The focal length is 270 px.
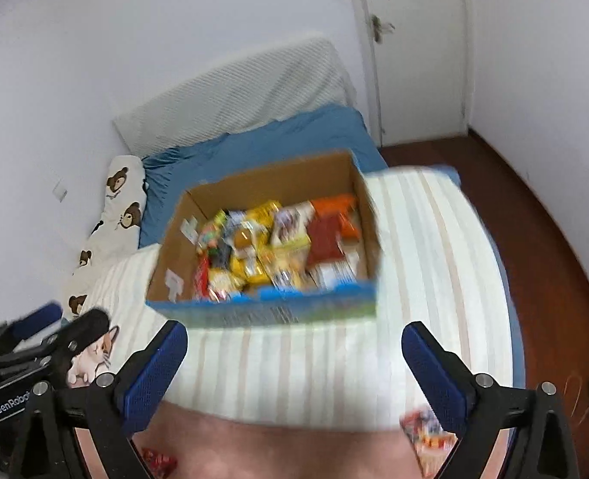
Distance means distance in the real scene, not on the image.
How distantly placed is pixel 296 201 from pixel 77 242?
1.398 metres

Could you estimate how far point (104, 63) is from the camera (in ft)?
3.862

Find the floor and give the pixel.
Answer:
(545, 265)

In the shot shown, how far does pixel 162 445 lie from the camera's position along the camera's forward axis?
0.335 metres

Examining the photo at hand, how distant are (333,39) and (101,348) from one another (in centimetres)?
192.7

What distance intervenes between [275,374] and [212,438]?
170 millimetres

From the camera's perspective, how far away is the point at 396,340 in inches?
13.86

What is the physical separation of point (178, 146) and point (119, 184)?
1.818 feet

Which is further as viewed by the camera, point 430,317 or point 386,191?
point 386,191

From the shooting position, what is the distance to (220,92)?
1.527 metres

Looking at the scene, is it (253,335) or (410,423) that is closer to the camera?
(410,423)

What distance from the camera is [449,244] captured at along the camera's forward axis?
41.2 cm

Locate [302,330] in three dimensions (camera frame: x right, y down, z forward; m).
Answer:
(0.013, 0.142, 0.399)

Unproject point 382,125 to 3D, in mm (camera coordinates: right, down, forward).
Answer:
(718, -935, 1948)

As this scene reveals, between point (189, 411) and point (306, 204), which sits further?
point (306, 204)

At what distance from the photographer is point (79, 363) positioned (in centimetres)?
44.4

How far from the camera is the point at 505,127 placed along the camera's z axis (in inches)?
56.81

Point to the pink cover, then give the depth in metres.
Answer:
[295,467], 0.286 metres

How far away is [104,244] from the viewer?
3.880 feet
